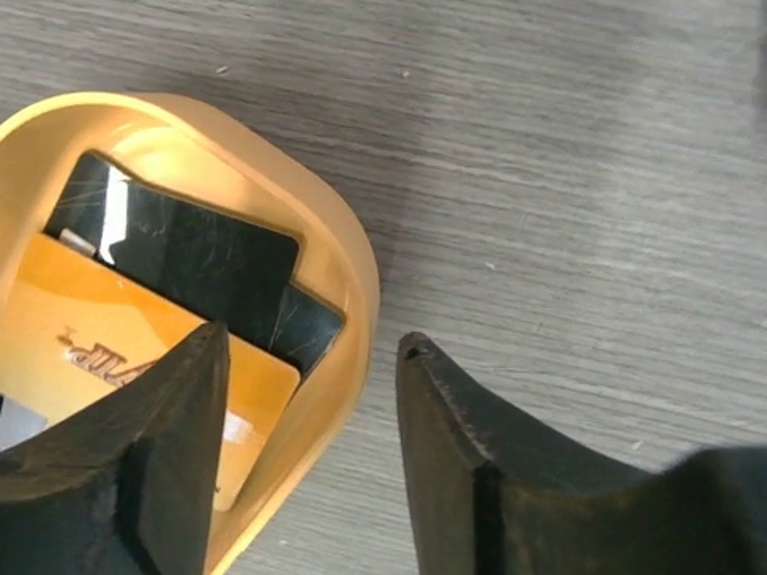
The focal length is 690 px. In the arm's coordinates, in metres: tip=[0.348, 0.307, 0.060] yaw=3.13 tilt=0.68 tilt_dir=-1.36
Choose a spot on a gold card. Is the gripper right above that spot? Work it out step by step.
Gold card: pixel (87, 327)
Going straight down, the gripper lands at: (334, 303)
Error right in the image: about -0.071 m
Error up in the image: about -0.010 m
Image right, in the arm's axes = (cos(yaw), sin(yaw)) = (cos(3.13), sin(3.13)) = (-1.000, 0.012)
Image up, in the arm's axes = (-sin(yaw), cos(yaw)) = (-0.012, -1.000)
Move = error right * image right + error up * image up = -0.071 * (-1.000, 0.012) + (-0.010) * (-0.012, -1.000) = (0.071, 0.009) m
Target = tip + move = (0.348, 0.307) + (0.071, 0.009) = (0.419, 0.316) m
Distance to move = sqrt(0.071^2 + 0.009^2) = 0.072 m
Lined up (within 0.02 m)? 0.072 >= 0.02, so no
